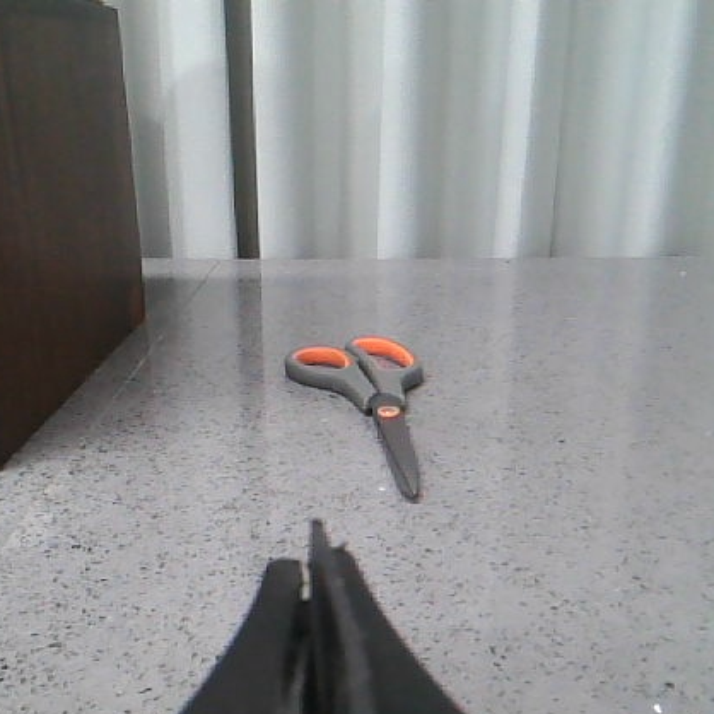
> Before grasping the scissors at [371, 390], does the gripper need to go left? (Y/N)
N
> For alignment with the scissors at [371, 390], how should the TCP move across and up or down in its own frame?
Go 3 centimeters right and 9 centimeters down.
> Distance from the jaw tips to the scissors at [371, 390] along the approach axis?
33 centimeters ahead.
